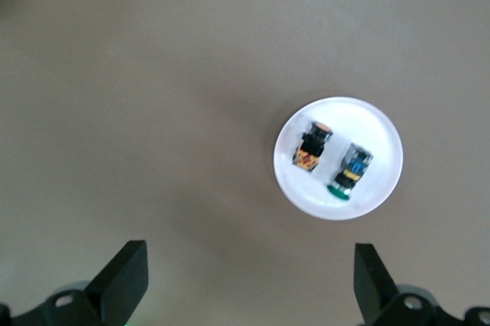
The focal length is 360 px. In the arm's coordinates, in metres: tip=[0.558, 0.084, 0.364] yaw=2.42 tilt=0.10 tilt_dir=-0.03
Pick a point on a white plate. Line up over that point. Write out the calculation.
White plate: at (359, 123)
Where the gripper would land: (287, 118)
Offset right in the picture ≈ 0.105 m
Offset up in the picture ≈ -0.006 m
Picture right, in the arm's axes = (cos(yaw), sin(yaw)) = (cos(2.42), sin(2.42)) = (-0.751, 0.661)
Picture up, in the arm's axes = (-sin(yaw), cos(yaw)) = (-0.661, -0.751)
Move = offset right × picture right + offset up × picture up = 0.105 × (-0.751, 0.661) + (-0.006) × (-0.661, -0.751) = (-0.075, 0.074) m
Target = tip + move = (0.558, 0.084) + (-0.075, 0.074) = (0.483, 0.158) m
Distance to move = √((-0.075)² + 0.074²) = 0.105 m
Already lined up (within 0.02 m)? 0.105 ≥ 0.02, so no
